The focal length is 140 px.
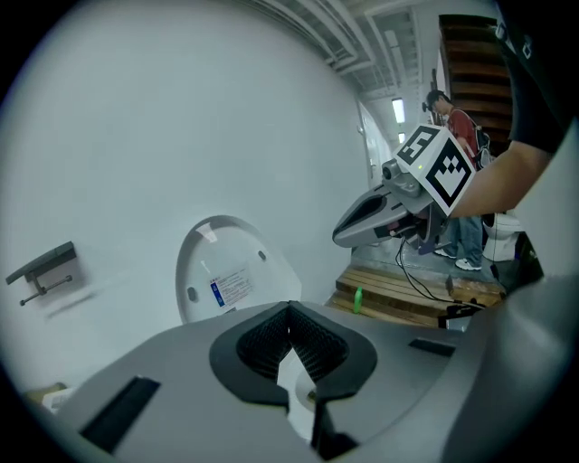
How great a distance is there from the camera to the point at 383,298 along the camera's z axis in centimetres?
96.2

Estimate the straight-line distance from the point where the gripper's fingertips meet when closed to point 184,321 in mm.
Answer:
376

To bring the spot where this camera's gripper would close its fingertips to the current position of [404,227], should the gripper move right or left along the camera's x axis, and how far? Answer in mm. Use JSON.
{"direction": "right", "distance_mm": 126}

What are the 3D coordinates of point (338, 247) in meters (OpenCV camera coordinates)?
(0.448, 0.140, 1.208)

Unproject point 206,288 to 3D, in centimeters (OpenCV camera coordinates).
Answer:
(-24.9, 16.8, 35.9)

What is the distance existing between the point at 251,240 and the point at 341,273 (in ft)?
3.801

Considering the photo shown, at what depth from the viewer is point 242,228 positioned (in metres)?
0.469

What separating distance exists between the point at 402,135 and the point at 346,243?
19.704 ft

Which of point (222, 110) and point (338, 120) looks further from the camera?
point (338, 120)

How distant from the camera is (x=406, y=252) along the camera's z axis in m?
1.268

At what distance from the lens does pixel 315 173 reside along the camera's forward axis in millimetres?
859

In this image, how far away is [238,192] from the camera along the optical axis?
1.691 ft

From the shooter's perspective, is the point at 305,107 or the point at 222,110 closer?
the point at 222,110

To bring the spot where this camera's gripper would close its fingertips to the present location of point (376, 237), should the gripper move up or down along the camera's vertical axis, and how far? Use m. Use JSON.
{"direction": "up", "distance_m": 0.047}

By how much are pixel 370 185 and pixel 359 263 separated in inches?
50.40

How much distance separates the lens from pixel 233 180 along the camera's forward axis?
1.627 ft

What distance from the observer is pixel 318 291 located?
1.034 m

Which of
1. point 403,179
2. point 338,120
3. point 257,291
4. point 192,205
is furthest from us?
point 338,120

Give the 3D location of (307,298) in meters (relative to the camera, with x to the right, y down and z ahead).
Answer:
(0.125, 0.478, 0.920)

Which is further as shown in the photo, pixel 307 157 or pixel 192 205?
pixel 307 157

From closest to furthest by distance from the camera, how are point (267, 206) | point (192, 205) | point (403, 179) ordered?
1. point (403, 179)
2. point (192, 205)
3. point (267, 206)

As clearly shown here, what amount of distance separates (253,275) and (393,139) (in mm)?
6460

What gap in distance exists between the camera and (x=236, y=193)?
1.674 feet

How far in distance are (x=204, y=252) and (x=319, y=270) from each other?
0.826m

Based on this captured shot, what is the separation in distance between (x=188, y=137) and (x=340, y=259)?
1381mm

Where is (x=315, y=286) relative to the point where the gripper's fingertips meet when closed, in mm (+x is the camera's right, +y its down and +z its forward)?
(183, 352, 868)

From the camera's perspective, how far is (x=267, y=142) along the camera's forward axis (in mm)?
580
